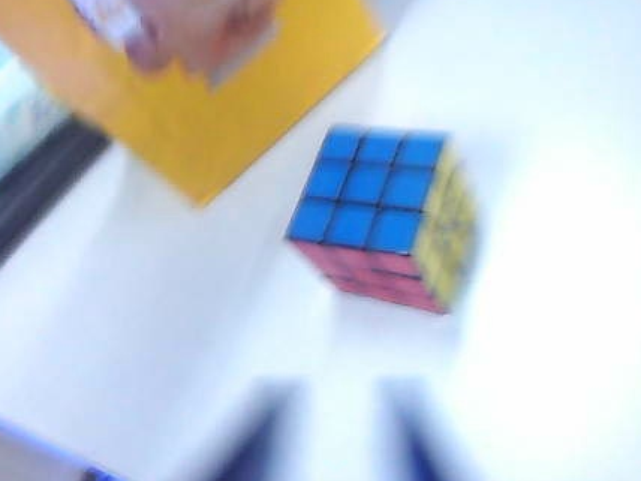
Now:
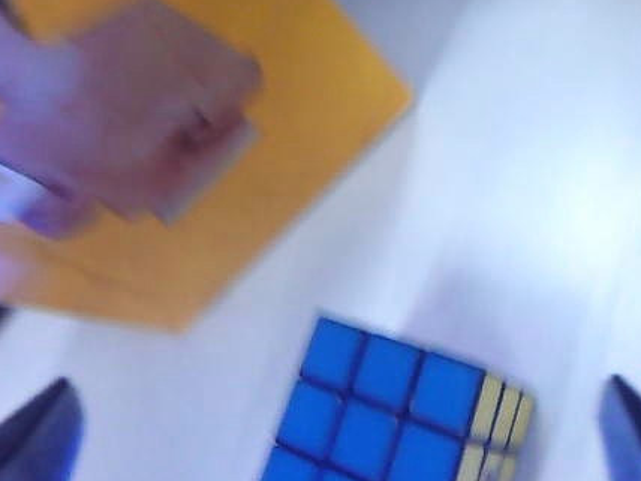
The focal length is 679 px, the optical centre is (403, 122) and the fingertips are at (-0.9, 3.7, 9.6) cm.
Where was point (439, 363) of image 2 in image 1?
[415, 137]
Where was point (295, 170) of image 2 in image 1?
[296, 78]
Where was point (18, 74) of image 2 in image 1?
out of view
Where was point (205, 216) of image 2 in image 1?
[235, 94]
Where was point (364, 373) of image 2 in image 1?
[364, 149]
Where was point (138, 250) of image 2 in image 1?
[189, 110]
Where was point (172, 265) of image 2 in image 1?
[206, 134]
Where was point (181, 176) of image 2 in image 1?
[226, 51]
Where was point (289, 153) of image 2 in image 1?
[294, 62]
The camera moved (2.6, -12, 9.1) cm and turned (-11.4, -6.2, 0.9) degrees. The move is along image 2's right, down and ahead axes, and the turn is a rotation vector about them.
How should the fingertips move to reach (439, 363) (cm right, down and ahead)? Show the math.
Same point in image 1: (415, 137)
Lens distortion: small
Without the rotation = (415, 137) rotated by (11.4, 6.2, -0.9) degrees = (489, -1)
Parallax in y = -1 - 363 = -364 px
Pixels from centre = -1 - 122 = -123 px
Depth = (focal length * move down - pixels from centre * move ahead) / parallax = (679 * (-12) - (-123) * 9.1) / (-364) = (-8148 - (-1119.3)) / (-364) = -7028.7 / (-364) = 19.3 cm
Right of the camera = (x - centre x) * depth / focal length = (439 - 403) * 19.3 / 679 = 1.0 cm
Down from the camera = (y - centre y) * depth / focal length = (363 - 122) * 19.3 / 679 = 6.9 cm
Offset = (right, down, depth) - fingertips = (1.0, 6.9, 19.3) - (-0.9, 3.7, 9.6) = (1.9, 3.2, 9.7) cm
Between the fingers? no
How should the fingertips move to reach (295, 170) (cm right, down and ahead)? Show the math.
Same point in image 1: (296, 78)
Lens distortion: small
Without the rotation = (296, 78) rotated by (11.4, 6.2, -0.9) degrees = (366, -59)
Parallax in y = -59 - 170 = -229 px
Pixels from centre = -59 - 122 = -181 px
Depth = (focal length * move down - pixels from centre * move ahead) / parallax = (679 * (-12) - (-181) * 9.1) / (-229) = (-8148 - (-1647.1)) / (-229) = -6500.9 / (-229) = 28.4 cm
Right of the camera = (x - centre x) * depth / focal length = (295 - 403) * 28.4 / 679 = -4.5 cm
Down from the camera = (y - centre y) * depth / focal length = (170 - 122) * 28.4 / 679 = 2.0 cm
Offset = (right, down, depth) - fingertips = (-4.5, 2.0, 28.4) - (-0.9, 3.7, 9.6) = (-3.6, -1.7, 18.8) cm
Between the fingers? no
